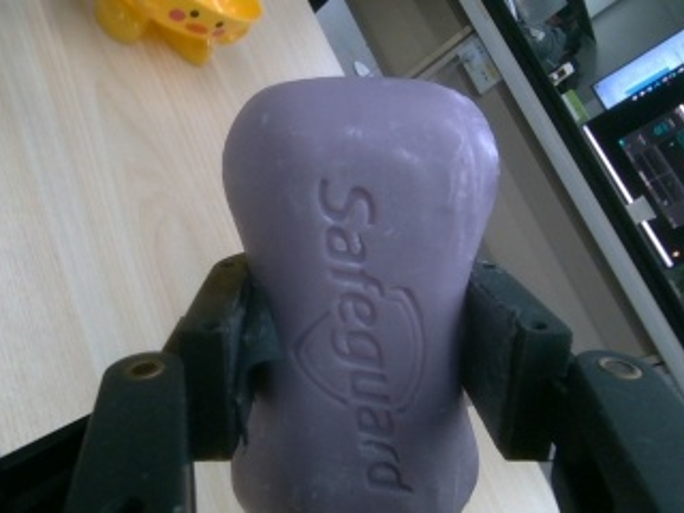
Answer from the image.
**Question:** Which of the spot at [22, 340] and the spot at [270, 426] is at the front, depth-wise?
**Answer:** spot at [270, 426]

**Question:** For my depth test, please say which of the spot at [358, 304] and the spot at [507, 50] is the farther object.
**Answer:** spot at [507, 50]

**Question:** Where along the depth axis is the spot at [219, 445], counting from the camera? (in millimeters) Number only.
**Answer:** 71

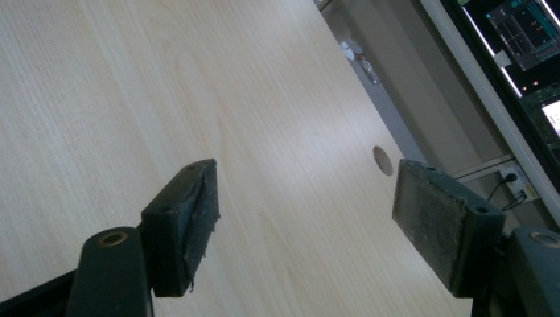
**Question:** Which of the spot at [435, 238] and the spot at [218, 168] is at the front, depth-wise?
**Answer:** spot at [435, 238]

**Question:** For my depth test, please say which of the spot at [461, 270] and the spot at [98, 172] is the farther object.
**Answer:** spot at [98, 172]

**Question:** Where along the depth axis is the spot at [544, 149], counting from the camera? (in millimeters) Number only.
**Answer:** 882

